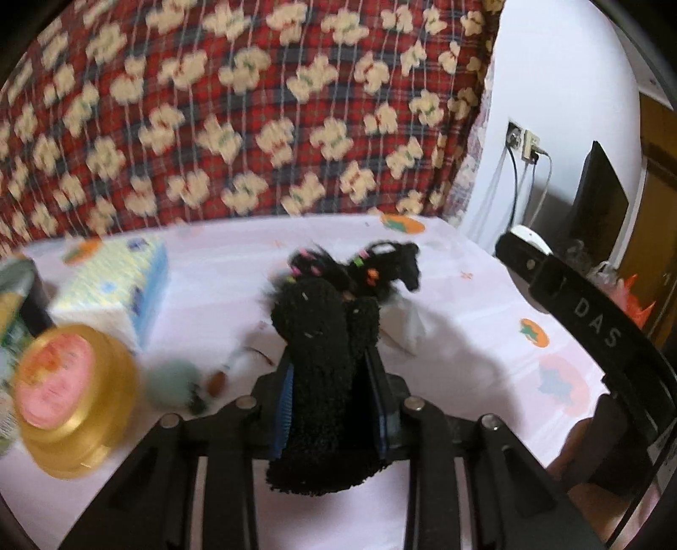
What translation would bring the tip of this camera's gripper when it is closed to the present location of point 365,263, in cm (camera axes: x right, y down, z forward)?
(3.1, -5.8, 9.7)

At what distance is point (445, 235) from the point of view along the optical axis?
45.6 centimetres

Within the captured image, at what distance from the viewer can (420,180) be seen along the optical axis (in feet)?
1.556

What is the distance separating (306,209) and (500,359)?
0.391m

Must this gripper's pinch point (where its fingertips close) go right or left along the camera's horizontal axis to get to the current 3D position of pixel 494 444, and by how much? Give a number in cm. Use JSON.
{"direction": "right", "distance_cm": 4.7}

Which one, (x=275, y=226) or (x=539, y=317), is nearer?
(x=539, y=317)

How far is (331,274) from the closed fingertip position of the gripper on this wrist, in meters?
0.109

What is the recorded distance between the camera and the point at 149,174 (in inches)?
12.03

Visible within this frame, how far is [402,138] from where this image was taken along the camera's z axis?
416 millimetres

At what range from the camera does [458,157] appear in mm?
436

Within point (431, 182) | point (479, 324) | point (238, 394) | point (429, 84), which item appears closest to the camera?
point (238, 394)

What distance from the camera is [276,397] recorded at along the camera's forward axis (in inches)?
3.18

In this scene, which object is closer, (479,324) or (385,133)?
(479,324)

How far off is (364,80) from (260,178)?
246mm

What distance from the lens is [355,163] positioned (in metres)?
0.425

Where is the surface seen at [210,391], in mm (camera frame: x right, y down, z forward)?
(-84, 71, 156)

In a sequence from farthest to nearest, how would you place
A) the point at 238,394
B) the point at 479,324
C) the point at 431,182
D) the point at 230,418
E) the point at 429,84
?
1. the point at 431,182
2. the point at 429,84
3. the point at 479,324
4. the point at 238,394
5. the point at 230,418

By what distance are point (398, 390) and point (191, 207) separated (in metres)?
0.431

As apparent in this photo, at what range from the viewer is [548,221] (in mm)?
691

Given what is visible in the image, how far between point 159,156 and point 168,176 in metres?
0.040

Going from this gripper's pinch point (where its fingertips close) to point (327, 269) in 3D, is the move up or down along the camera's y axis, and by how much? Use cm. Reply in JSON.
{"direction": "up", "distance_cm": 5.2}

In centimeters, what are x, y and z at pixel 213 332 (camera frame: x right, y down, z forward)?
(-10.1, 3.7, 20.5)

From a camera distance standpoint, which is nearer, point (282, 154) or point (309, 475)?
point (309, 475)

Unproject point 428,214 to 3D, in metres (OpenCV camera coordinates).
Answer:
(0.216, -0.167, 0.529)

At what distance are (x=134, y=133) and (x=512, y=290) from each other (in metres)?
0.618

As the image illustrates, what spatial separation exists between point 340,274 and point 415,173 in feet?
1.169

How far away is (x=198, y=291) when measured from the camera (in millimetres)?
249
